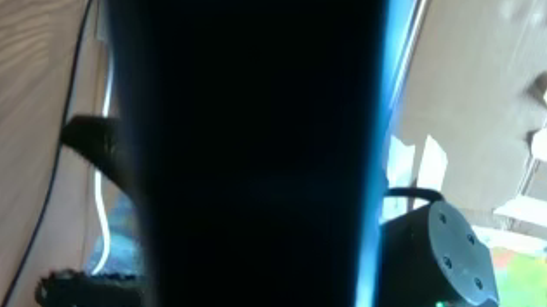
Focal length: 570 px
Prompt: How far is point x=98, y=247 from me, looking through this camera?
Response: Approx. 74.4 centimetres.

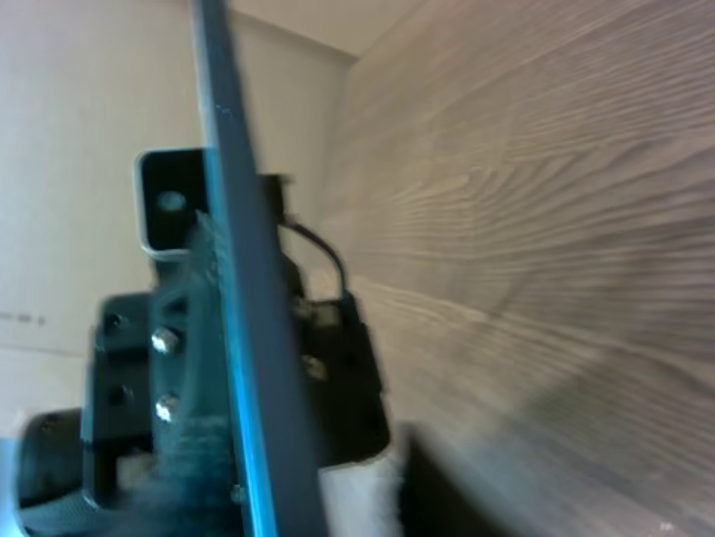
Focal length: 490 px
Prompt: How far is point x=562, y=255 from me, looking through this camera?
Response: Approx. 34.1 centimetres.

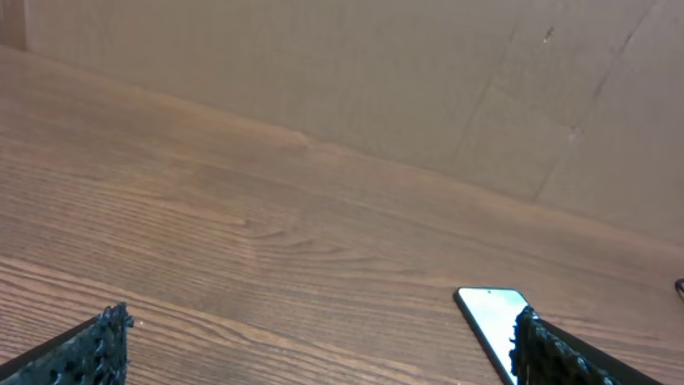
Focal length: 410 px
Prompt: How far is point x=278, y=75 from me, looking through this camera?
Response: Approx. 59.1 centimetres.

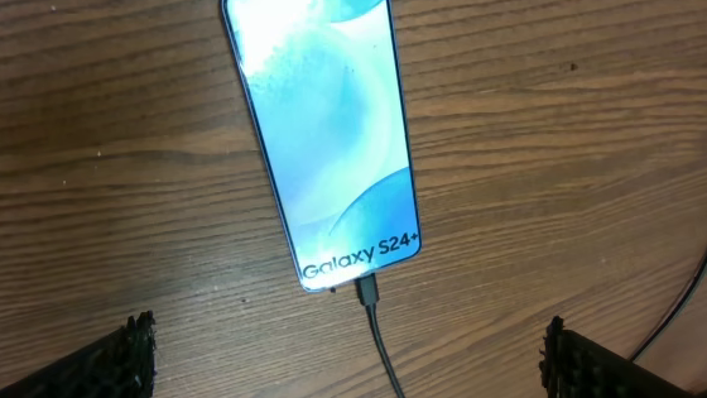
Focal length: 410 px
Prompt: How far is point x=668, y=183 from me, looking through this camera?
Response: Approx. 31.1 centimetres.

